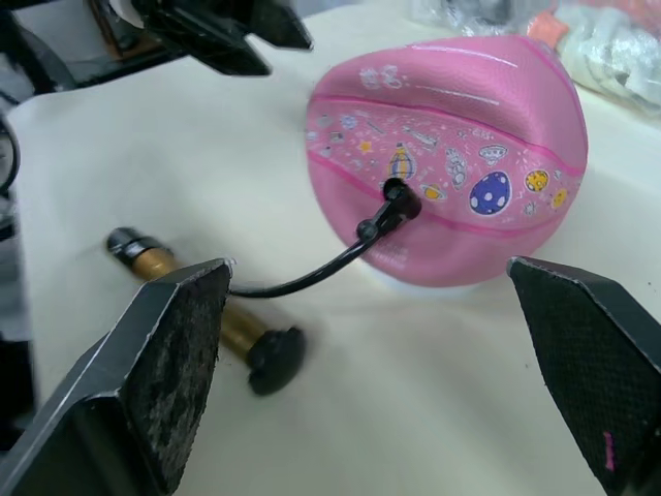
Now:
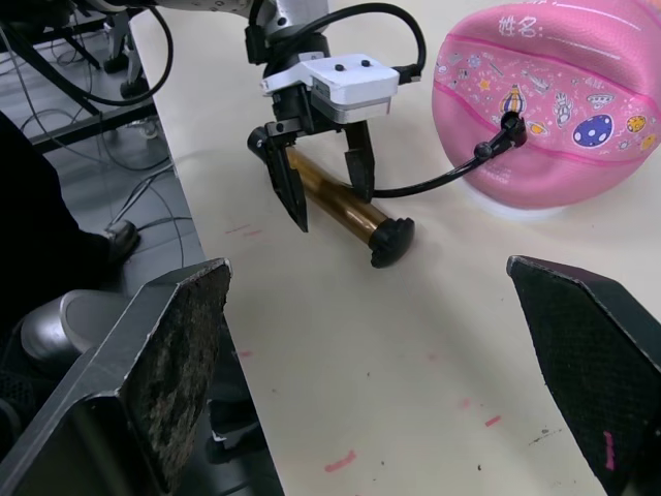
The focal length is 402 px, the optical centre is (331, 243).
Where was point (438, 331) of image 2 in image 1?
[345, 477]
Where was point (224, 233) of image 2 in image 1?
hidden
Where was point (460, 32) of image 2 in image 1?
[323, 91]
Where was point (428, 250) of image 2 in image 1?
[331, 356]
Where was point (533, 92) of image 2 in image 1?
[421, 150]
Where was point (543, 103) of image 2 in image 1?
[435, 162]
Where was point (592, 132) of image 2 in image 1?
[489, 196]
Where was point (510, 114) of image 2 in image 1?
[393, 182]
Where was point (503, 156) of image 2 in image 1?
[397, 232]
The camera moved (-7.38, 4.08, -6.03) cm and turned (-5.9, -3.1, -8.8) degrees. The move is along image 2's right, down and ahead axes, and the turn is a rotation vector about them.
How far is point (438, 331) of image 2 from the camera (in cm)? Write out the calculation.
Match in image 1: (345, 477)
Lens distortion: small
With the camera's turn undone = (345, 477) rotated by (5.9, 3.1, 8.8) degrees = (334, 426)
Disparity in x = 334 - 438 = -104 px
Pixels from centre = 334 - 331 = 3 px
Depth = (focal length × move right - pixels from centre × move ahead) / disparity = (402 × (-7.38) - 3 × (-6.03)) / (-104) = (-2966.76 - (-18.09)) / (-104) = -2948.67 / (-104) = 28.4 cm
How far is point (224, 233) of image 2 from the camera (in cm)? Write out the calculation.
Match in image 1: hidden, so can't triangulate
Estimated depth ≈ 34.7 cm
